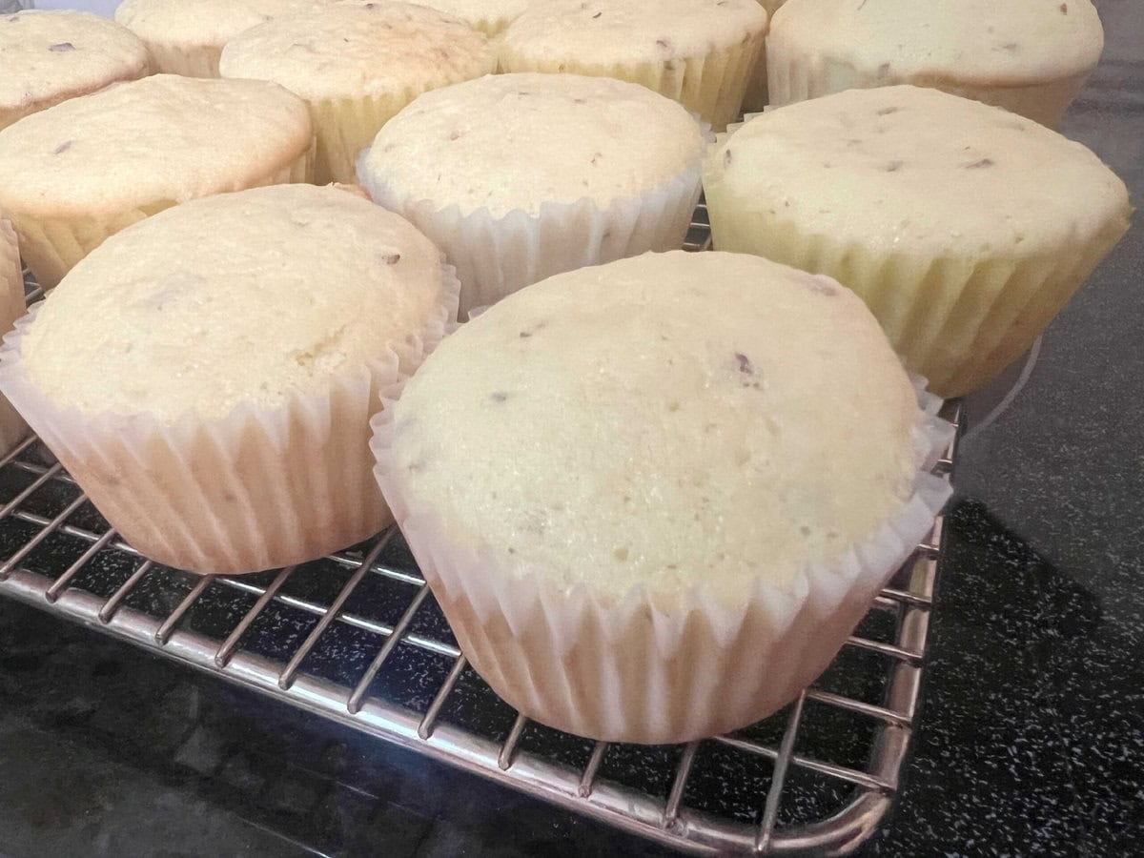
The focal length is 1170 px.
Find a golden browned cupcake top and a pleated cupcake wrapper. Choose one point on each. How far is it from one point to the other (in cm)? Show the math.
Golden browned cupcake top: at (233, 304), depth ≈ 17.7 cm
Pleated cupcake wrapper: at (650, 629), depth ≈ 14.1 cm
Gap in the image plane ≈ 7.5 cm
Depth gap = 17.7 − 14.1 = 3.6 cm
Total distance = √(gap in the image plane² + depth gap²) = √(7.5² + 3.6²) = 8.3 cm
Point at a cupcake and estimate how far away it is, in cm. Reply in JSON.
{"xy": [662, 488], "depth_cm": 14.3}
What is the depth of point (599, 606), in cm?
13.9
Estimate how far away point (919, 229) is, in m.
0.189
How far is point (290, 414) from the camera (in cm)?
17.2
